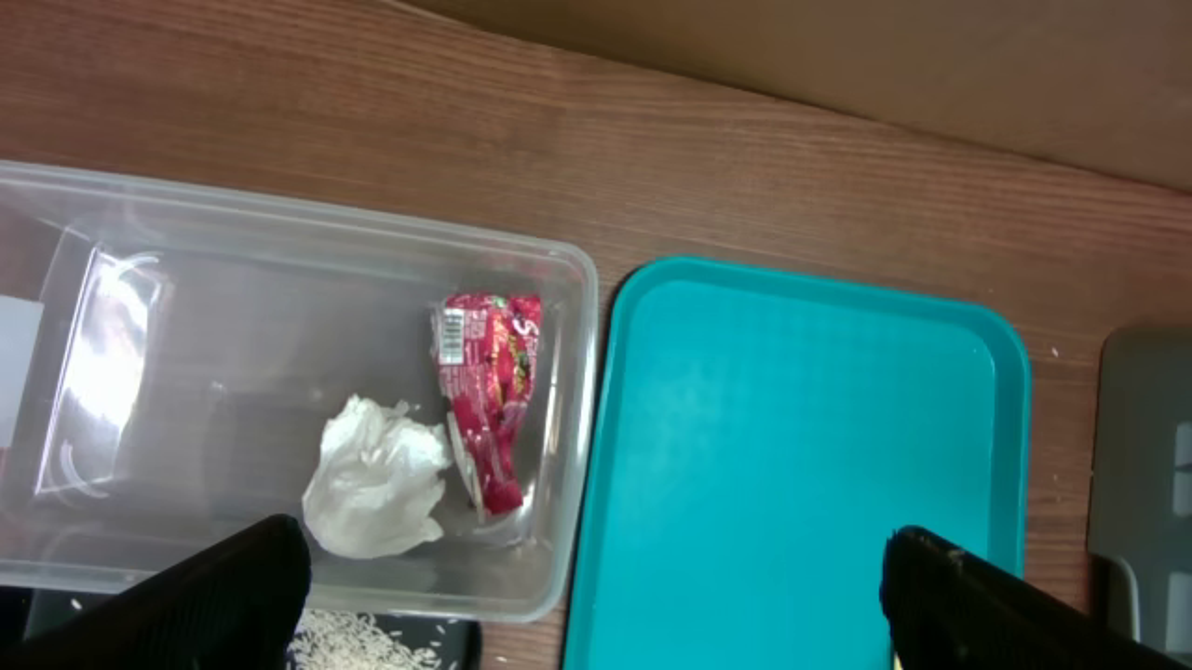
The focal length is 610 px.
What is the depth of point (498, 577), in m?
0.373
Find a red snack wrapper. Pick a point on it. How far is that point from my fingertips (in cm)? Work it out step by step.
Where the fingertips would meet: pixel (592, 550), depth ≈ 9.5 cm
Red snack wrapper: pixel (487, 324), depth ≈ 37.2 cm
Forward = object depth - fingertip depth = 37.2 - 9.5 = 27.7 cm
Right of the fingertips ≈ -6.7 cm
Down from the fingertips ≈ -4.1 cm
Straight-line distance = √(forward² + right² + down²) = √(27.7² + (-6.7)² + (-4.1)²) = 28.8 cm
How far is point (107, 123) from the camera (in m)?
0.391
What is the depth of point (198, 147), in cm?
39.6
